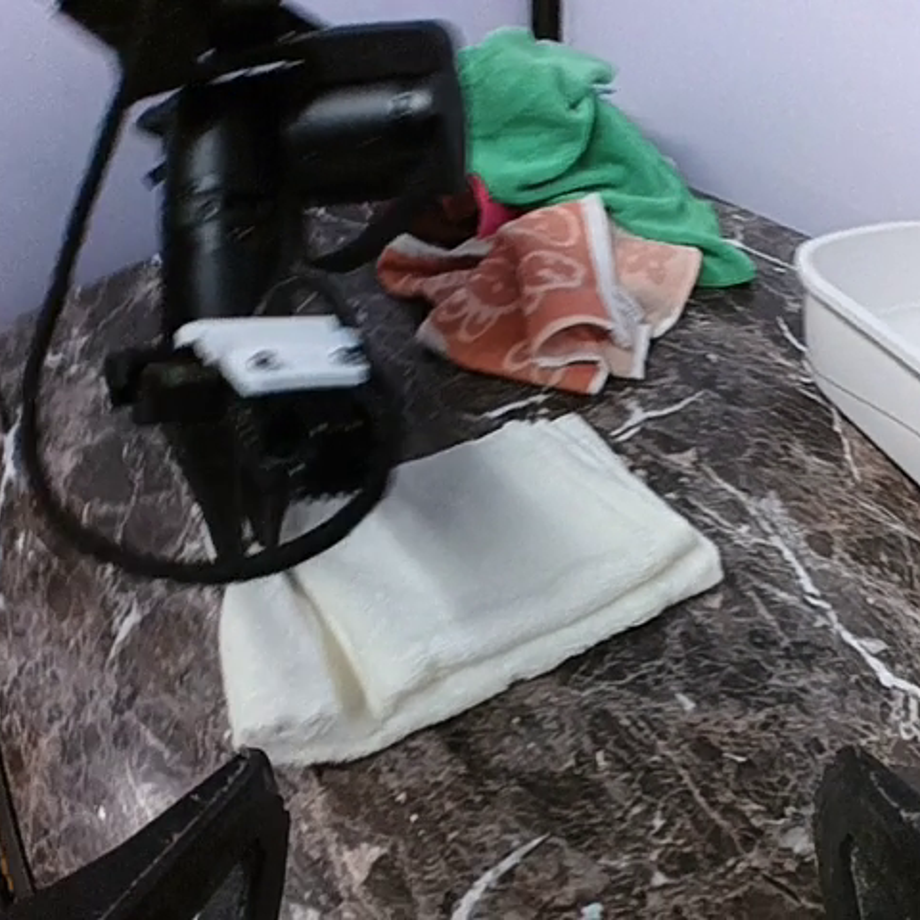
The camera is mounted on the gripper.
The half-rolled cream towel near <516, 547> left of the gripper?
Yes.

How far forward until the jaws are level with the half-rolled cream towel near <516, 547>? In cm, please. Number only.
17.2

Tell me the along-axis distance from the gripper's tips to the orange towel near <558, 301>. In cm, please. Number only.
29.7

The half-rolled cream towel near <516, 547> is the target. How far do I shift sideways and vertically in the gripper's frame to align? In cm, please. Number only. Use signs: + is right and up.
(-1.4, -6.5)

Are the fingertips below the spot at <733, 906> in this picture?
No.

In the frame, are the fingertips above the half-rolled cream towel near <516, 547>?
No.

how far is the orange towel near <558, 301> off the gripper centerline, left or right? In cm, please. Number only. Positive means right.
+0.5

